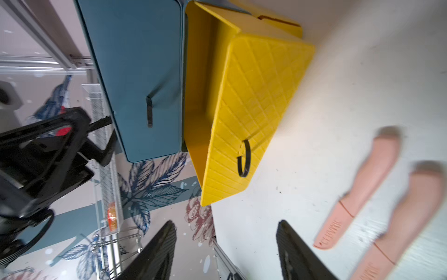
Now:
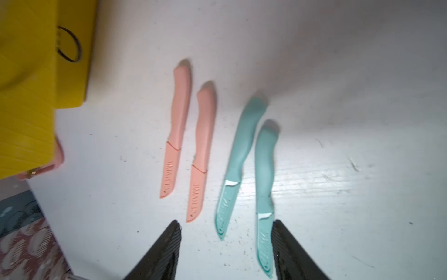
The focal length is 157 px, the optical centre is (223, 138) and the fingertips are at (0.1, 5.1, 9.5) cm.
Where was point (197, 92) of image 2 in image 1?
[410, 172]
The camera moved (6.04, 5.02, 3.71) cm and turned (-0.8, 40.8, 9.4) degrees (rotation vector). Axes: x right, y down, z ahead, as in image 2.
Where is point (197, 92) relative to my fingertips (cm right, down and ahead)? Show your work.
Match in image 1: (410, 172)
Lens distortion: small
With the camera's turn undone = (410, 172) rotated by (0.8, -40.8, -9.4) degrees = (250, 145)
Disparity in x = 250 − 197 = 53 px
Pixels from centre = 250 − 223 = 27 px
Depth = (focal length × move right − pixels from centre × move ahead) / disparity = (157 × 6.04 − 27 × 3.71) / 53 = (948.28 − 100.17) / 53 = 848.11 / 53 = 16.0 cm
Right of the camera ≈ -2.6 cm
Down from the camera ≈ -4.5 cm
Offset = (right, down, depth) − fingertips = (-2.6, -4.5, 16.0) − (0.1, 5.1, 9.5) = (-2.7, -9.6, 6.5) cm
Is that point where the fingertips would close? no
